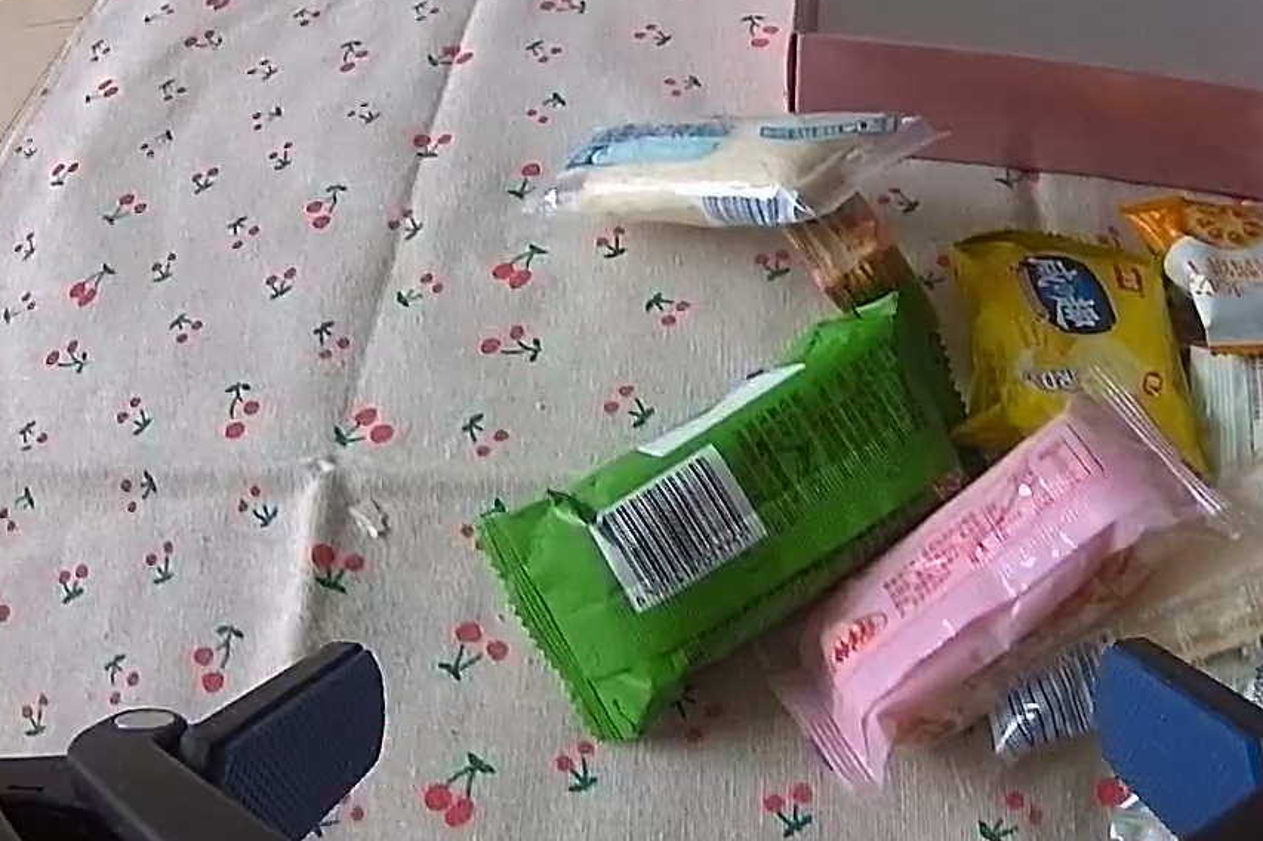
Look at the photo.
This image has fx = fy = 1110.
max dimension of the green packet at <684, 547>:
10.2 centimeters
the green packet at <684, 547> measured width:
4.4 centimeters
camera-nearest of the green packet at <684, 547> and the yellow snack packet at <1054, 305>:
the green packet
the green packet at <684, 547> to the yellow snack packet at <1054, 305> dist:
11.8 centimeters
